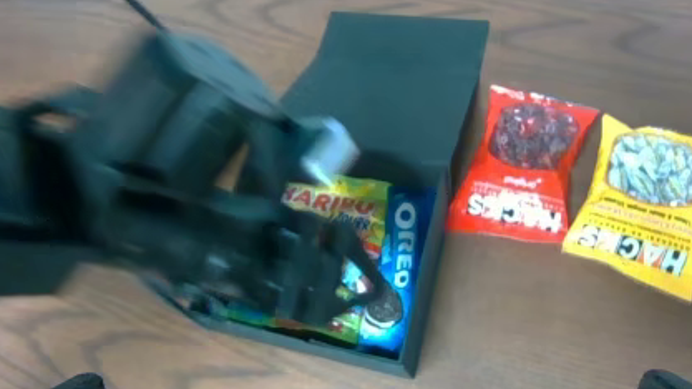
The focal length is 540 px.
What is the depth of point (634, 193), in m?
0.493
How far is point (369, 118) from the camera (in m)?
0.545
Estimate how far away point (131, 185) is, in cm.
24.9
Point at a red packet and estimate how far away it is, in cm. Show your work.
Pixel: (510, 201)
Edges: (475, 157), (568, 182)
Span in the image = √((568 - 475)² + (182 - 157)²) = 96 px
True span ≈ 9.1 cm
Depth = focal length · true span / span in the image = 540 · 9.1 / 96 = 51.2 cm
